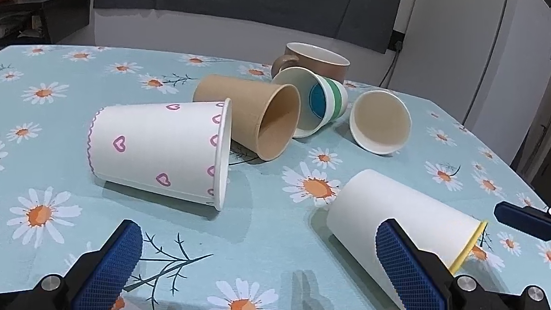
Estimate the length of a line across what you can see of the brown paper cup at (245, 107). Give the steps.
Real size ≈ 5.7 cm
Endpoints: (241, 145), (249, 80)
Apparent size = √((249 − 241)² + (145 − 80)²) = 65 px
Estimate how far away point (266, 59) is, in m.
1.04
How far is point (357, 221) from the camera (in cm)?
16.6
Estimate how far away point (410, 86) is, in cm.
104.4
